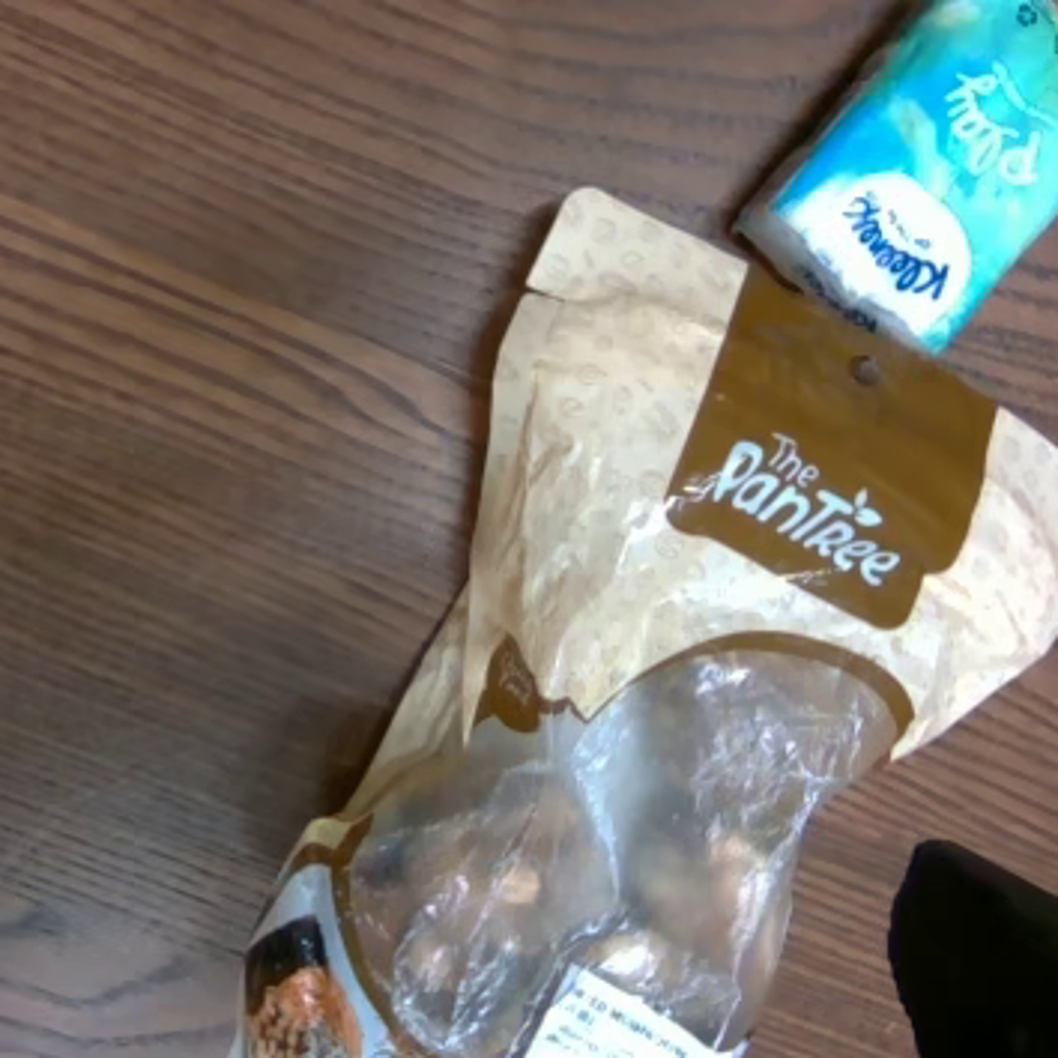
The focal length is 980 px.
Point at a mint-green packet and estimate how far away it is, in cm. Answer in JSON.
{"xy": [981, 124], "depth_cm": 20.7}
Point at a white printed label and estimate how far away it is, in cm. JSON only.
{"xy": [590, 1032], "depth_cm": 21.5}
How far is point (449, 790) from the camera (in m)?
0.230
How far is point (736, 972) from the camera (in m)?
0.217
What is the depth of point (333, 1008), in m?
0.209
